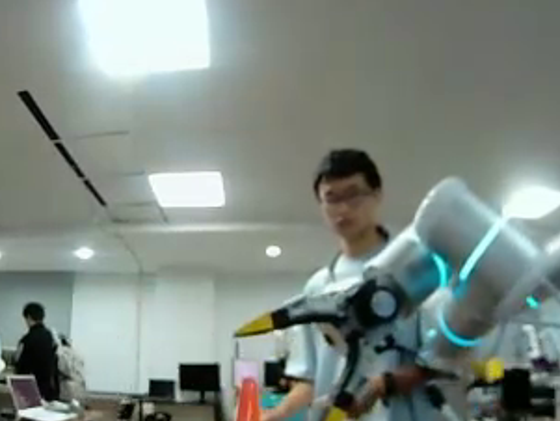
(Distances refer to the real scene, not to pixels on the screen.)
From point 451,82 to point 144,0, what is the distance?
1800 mm

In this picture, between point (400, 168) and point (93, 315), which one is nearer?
point (400, 168)

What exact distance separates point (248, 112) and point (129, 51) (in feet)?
3.013

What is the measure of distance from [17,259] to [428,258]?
548.5 centimetres

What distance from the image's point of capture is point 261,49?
198.8 cm

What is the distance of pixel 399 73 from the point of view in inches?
85.78

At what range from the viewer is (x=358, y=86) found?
90.30 inches

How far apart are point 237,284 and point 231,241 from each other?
0.760m

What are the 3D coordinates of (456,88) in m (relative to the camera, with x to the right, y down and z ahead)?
(1.132, -0.804, 2.271)

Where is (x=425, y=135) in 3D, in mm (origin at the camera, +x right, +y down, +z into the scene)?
(1075, -578, 2762)

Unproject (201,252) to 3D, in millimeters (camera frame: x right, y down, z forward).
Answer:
(-900, 479, 4477)

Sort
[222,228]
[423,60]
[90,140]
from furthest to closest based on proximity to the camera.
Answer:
[222,228] > [90,140] > [423,60]

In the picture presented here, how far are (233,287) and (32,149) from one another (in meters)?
2.956

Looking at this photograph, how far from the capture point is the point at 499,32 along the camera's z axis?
179.3 centimetres

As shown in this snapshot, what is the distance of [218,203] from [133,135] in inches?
47.99

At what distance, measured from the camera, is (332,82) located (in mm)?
2264

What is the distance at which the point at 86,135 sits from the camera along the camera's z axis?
2.480 m

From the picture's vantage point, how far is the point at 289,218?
4.074 metres

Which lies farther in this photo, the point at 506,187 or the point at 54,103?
the point at 506,187

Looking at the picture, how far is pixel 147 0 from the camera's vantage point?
59.44 inches

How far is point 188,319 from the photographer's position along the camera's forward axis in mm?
4538

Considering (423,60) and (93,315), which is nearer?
(423,60)

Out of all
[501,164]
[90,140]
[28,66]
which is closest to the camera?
[28,66]
